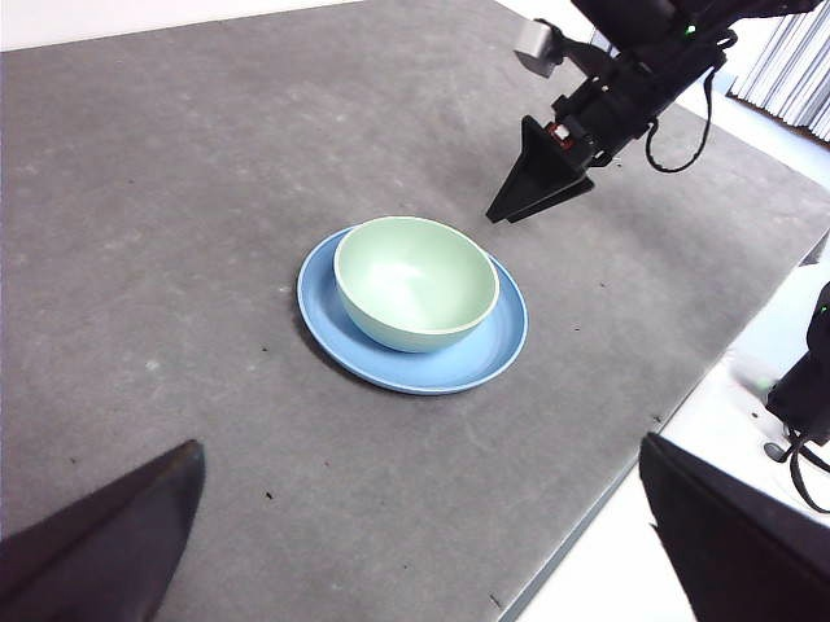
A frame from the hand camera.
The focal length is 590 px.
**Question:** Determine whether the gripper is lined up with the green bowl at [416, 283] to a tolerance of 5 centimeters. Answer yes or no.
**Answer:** No.

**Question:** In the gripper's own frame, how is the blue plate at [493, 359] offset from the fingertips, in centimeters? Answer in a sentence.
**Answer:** The TCP reaches the blue plate at [493, 359] after a tool-frame translation of 5.6 centimeters right, 13.9 centimeters down and 34.3 centimeters forward.

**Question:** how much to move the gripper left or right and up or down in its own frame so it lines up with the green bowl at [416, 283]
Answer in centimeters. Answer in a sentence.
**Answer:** To center the green bowl at [416, 283] on the tool axis, the gripper moves 0.9 centimeters left and 9.5 centimeters down.

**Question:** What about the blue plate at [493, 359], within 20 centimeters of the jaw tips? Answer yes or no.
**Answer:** No.

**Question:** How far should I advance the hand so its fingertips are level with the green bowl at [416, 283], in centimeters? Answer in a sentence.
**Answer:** The remaining forward travel before the fingers are even with the green bowl at [416, 283] is 41.7 centimeters.

